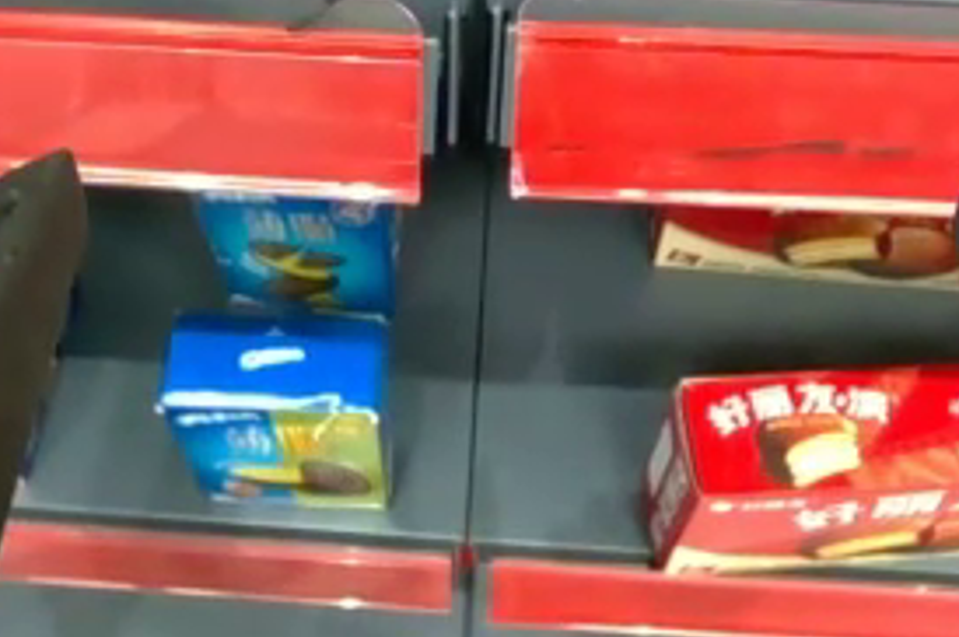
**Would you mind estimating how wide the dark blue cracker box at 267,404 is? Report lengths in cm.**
A gripper closing on the dark blue cracker box at 267,404 needs an opening of about 9.2 cm.

